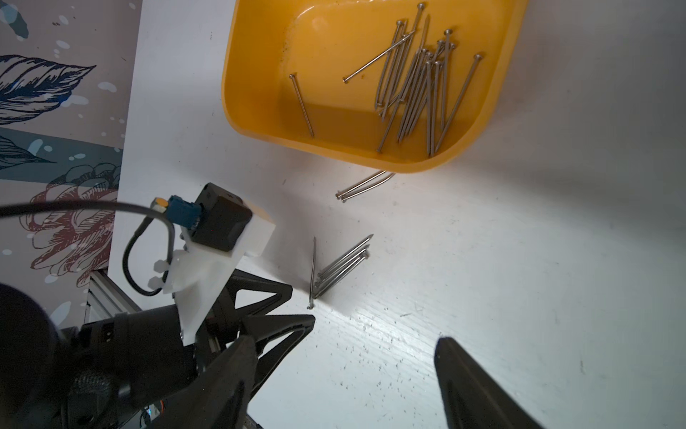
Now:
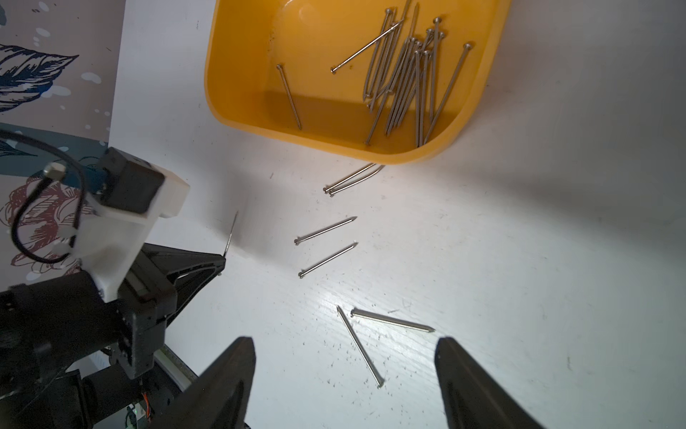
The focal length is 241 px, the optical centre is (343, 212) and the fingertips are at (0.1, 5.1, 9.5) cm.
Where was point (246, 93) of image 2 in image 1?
[261, 102]
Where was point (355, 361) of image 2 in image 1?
[368, 363]
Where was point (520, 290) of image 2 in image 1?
[532, 294]
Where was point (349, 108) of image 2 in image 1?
[361, 117]
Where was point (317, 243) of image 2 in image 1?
[329, 248]
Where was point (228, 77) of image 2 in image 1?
[244, 87]
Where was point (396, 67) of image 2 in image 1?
[408, 77]
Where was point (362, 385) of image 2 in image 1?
[375, 387]
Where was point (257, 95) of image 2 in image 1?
[271, 104]
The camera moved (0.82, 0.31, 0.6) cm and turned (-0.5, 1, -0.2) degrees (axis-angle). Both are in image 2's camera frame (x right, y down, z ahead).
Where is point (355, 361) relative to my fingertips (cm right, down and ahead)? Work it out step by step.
Match in image 1: (368, 363)
Lens distortion: small
Without the rotation = (368, 363) rotated by (0.5, -1, 0.2) degrees = (363, 360)
Shift in x = 363 - 355 = 8 px, too small to triangulate
Estimated depth ≈ 23.1 cm
Right of the camera ≈ 1.2 cm
Down from the camera ≈ 13.4 cm
Offset = (right, down, depth) - fingertips = (1.2, 13.4, 23.1) - (0.1, 5.1, 9.5) = (1.1, 8.3, 13.6) cm
Would the fingertips close on that exact spot? no
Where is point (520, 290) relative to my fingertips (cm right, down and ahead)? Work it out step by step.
Match in image 1: (532, 294)
Lens distortion: small
Without the rotation = (532, 294) rotated by (0.5, -1, 0.2) degrees = (524, 291)
Shift in x = 524 - 520 = 4 px, too small to triangulate
Estimated depth ≈ 17.4 cm
Right of the camera ≈ 12.8 cm
Down from the camera ≈ 5.3 cm
Offset = (right, down, depth) - fingertips = (12.8, 5.3, 17.4) - (0.1, 5.1, 9.5) = (12.7, 0.2, 7.9) cm
Would the fingertips close on that exact spot? no
